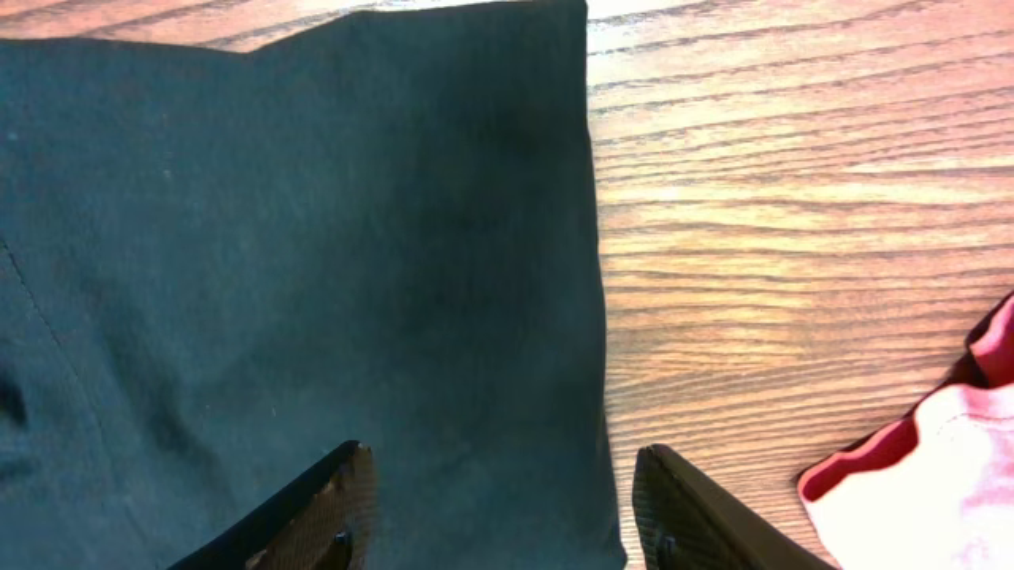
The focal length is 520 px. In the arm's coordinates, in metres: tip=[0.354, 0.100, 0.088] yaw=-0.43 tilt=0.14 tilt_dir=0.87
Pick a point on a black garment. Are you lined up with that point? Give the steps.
Black garment: at (301, 262)
Where the gripper would land: (493, 306)
Error right in the image ≈ -0.068 m
Error up in the image ≈ 0.016 m
Image right, in the arm's axes = (cos(yaw), sin(yaw)) = (cos(-0.43), sin(-0.43)) = (0.909, -0.417)
Image up, in the arm's axes = (-sin(yaw), cos(yaw)) = (0.417, 0.909)
Move = error right × image right + error up × image up = -0.068 × (0.909, -0.417) + 0.016 × (0.417, 0.909) = (-0.055, 0.043) m
New position = tip + move = (0.354, 0.100) + (-0.055, 0.043) = (0.299, 0.143) m
Length of the move = √((-0.055)² + 0.043²) = 0.070 m
Lined up (within 0.02 m)? 0.070 ≥ 0.02, so no
